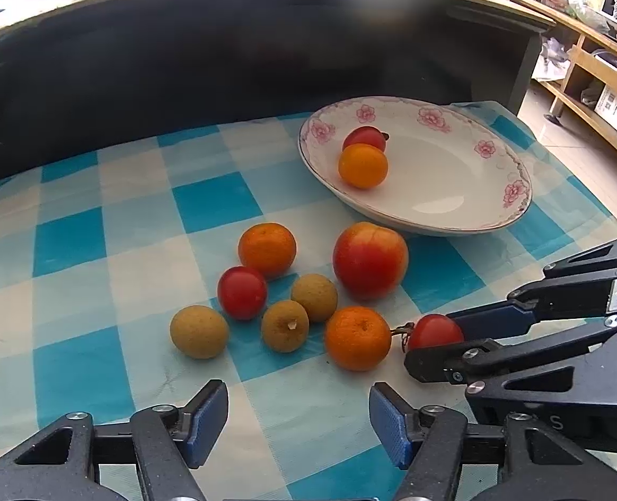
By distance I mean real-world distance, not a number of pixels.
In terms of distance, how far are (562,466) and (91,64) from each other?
1.145ft

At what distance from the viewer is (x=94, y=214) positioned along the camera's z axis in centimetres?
25.5

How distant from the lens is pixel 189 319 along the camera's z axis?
18.0 centimetres

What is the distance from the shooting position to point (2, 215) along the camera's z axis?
24.7 centimetres

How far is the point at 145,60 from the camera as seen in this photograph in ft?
0.885

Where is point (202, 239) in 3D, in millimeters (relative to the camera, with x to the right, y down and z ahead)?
(-68, -8, 247)

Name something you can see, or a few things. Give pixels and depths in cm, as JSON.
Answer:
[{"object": "white flowered plate", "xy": [455, 217], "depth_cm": 26.9}, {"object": "red-yellow apple", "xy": [369, 258], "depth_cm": 20.3}, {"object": "stemmed red tomato", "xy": [435, 330], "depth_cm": 18.4}, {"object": "dark curved shelf wall", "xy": [195, 57], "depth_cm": 28.5}, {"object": "blue checked cloth", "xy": [89, 237], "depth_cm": 24.0}]

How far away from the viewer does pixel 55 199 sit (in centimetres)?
26.4

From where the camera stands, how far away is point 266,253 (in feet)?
0.706

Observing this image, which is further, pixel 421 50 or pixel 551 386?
pixel 421 50

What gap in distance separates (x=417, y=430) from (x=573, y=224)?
0.921 feet

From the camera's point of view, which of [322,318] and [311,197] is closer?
[322,318]

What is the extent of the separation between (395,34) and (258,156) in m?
0.176

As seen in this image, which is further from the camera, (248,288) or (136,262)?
(136,262)

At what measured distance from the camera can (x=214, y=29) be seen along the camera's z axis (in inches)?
10.73

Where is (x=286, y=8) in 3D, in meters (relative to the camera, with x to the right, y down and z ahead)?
(-0.016, -0.198, 0.278)

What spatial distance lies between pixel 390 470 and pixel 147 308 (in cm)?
15.3

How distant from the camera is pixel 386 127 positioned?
33.7 cm
